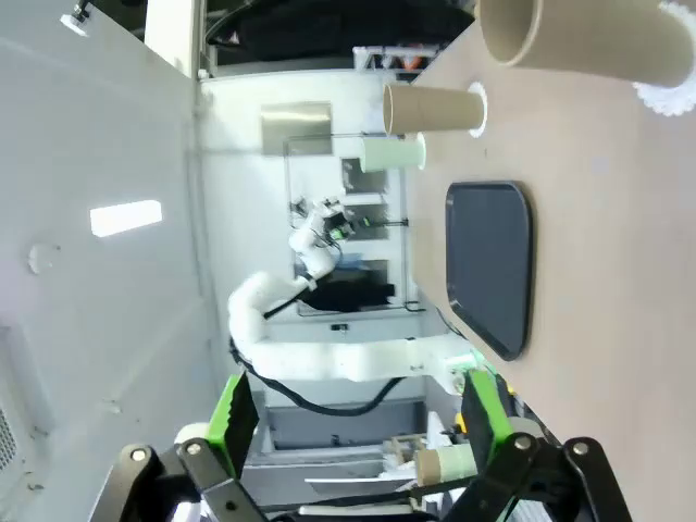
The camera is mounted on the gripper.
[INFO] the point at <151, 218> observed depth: 290cm
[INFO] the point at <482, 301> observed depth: 67cm
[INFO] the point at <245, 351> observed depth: 107cm
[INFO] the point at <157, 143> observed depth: 296cm
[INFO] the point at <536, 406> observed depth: 49cm
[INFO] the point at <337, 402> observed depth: 468cm
